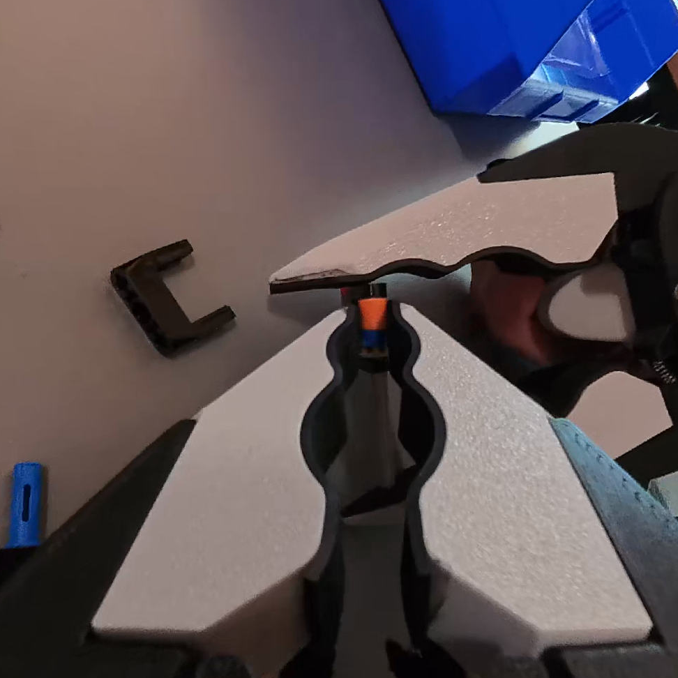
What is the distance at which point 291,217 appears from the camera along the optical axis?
19.6 cm

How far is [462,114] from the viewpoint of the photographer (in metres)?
0.329

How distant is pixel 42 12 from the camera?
15.8 cm

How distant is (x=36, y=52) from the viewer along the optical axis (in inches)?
6.02

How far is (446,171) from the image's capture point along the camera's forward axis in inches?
11.39

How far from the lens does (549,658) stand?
58 mm

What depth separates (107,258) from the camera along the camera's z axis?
5.68 inches
